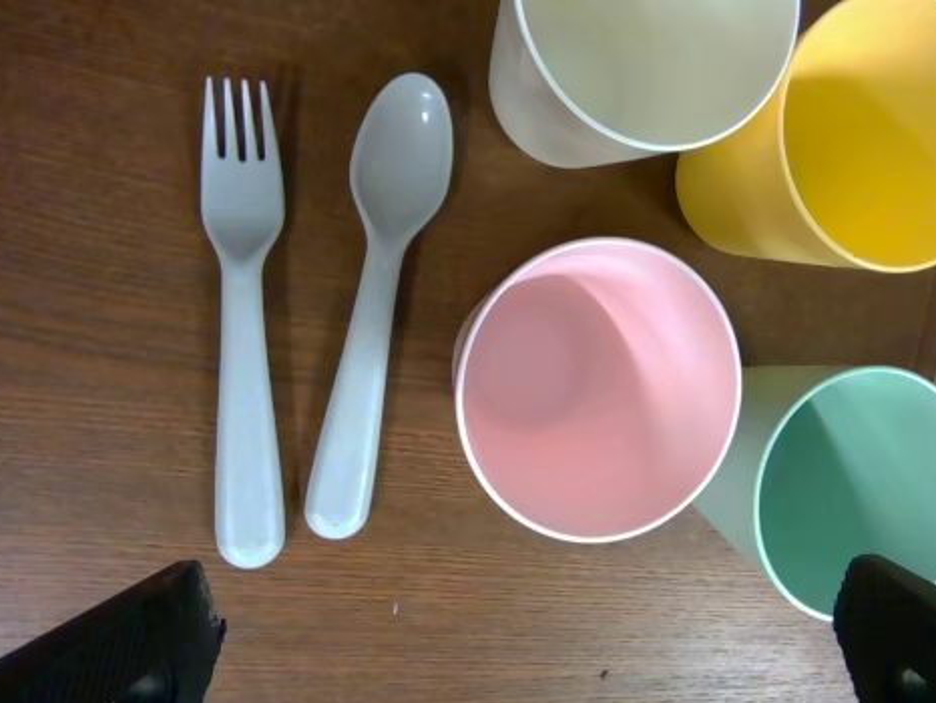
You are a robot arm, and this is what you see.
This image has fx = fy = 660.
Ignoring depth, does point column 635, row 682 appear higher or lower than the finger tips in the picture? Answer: Point column 635, row 682 is lower in the picture.
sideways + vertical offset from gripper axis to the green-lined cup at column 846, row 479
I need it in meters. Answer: Move the gripper 0.113 meters to the right and 0.068 meters down.
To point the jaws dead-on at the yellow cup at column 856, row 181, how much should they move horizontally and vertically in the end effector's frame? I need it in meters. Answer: In the tool frame, pointing the fingers straight at the yellow cup at column 856, row 181 calls for a shift of 0.114 meters to the right and 0.029 meters up.
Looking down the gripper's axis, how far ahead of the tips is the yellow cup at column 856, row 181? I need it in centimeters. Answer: 16.3 centimeters forward.
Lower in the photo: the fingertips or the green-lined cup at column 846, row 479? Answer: In the photo, the fingertips appear lower than the green-lined cup at column 846, row 479.
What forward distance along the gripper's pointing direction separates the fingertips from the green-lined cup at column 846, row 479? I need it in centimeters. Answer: I'd say 12.1 centimeters.
